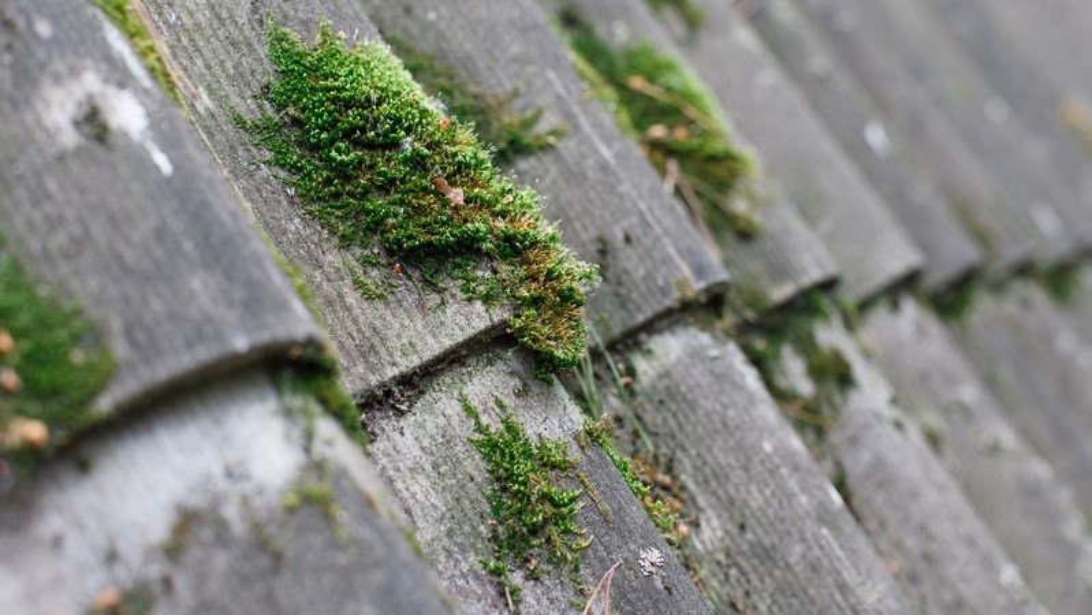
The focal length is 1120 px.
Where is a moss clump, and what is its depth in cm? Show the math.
Position in the image: (414, 186)
Endpoints: (267, 38), (581, 331)
Apparent size = √((581 − 267)² + (331 − 38)²) = 429 px
Actual size ≈ 13.0 cm
Distance from the camera = focal length × actual size ÷ apparent size = 1120 × 13.0 ÷ 429 = 33.9 cm
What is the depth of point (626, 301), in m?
0.402
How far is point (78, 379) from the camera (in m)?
0.261
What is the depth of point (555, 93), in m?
0.417
